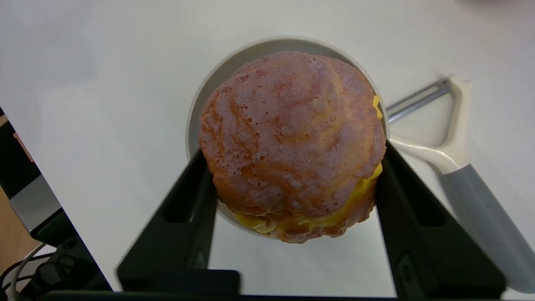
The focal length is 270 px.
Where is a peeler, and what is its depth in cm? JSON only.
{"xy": [455, 167], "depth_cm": 19.2}
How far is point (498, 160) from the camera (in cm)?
20.3
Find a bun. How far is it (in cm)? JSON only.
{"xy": [292, 142], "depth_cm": 8.6}
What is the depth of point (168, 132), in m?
0.22
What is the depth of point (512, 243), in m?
0.18
